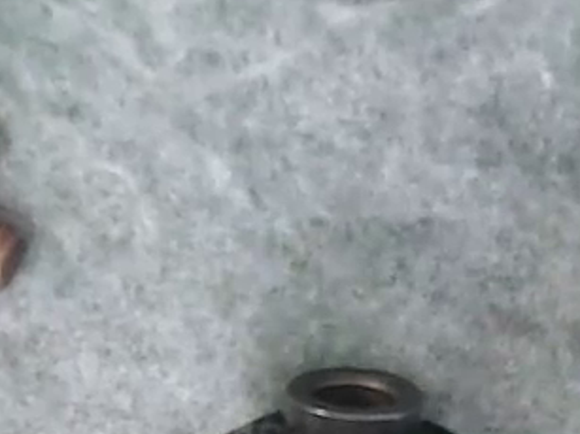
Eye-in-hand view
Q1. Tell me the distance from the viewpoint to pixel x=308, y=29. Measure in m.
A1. 0.114

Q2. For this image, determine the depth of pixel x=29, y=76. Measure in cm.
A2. 12.1

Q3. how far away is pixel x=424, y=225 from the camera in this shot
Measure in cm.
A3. 11.6

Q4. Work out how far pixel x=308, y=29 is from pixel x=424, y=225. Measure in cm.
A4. 3.0

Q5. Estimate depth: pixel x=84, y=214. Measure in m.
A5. 0.123

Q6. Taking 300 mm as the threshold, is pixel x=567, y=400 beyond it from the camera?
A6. No.

